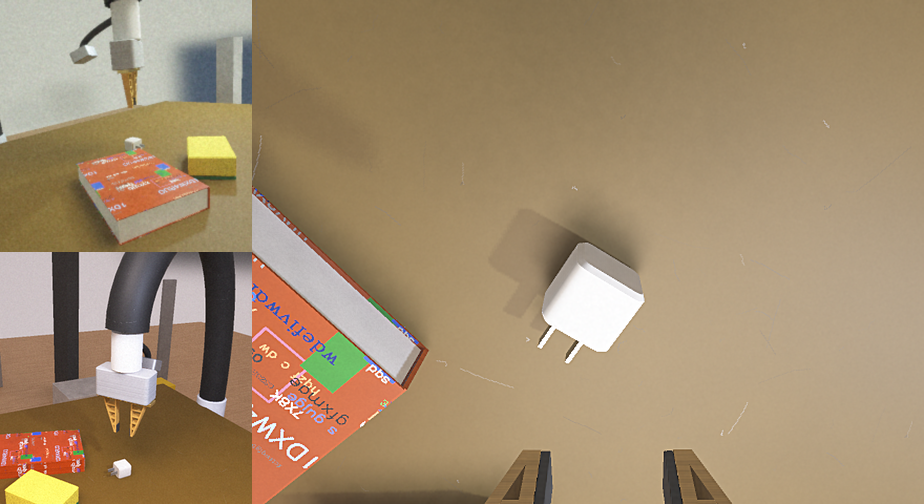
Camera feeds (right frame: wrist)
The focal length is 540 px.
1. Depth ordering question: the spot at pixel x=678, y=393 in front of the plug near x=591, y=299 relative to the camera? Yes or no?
No.
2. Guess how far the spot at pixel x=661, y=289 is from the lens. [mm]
223
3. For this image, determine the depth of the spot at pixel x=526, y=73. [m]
0.195
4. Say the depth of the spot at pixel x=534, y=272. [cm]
22.1
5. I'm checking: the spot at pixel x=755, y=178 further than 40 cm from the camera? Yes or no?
No.
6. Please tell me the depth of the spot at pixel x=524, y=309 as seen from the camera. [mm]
227
